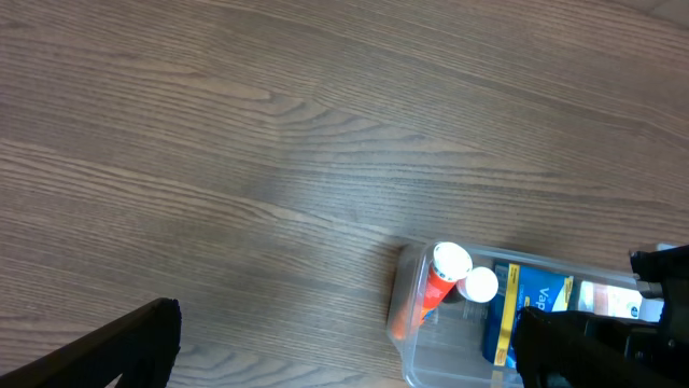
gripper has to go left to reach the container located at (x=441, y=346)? no
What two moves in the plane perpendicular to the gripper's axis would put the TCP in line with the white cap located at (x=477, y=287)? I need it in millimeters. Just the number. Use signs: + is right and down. (+111, +127)
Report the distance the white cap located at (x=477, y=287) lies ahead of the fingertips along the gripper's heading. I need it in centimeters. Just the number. 16.0
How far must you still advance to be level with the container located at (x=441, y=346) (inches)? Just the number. 8.5
